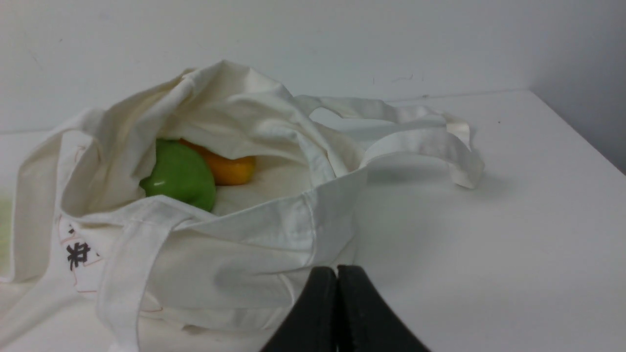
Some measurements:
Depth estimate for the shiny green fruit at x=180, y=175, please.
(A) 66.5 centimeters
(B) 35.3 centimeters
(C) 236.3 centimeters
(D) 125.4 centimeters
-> B
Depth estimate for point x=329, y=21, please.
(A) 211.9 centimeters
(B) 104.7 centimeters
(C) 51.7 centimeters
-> C
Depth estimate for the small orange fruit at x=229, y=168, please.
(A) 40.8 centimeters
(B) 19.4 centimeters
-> A
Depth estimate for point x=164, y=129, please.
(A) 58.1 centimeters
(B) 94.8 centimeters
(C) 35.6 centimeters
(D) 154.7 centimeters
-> C
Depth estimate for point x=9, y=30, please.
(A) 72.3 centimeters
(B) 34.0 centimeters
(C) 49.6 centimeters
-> C
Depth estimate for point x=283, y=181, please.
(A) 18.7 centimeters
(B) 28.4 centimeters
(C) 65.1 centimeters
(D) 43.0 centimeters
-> D
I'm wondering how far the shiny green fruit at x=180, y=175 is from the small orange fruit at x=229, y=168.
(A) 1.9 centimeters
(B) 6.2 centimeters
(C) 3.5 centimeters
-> B
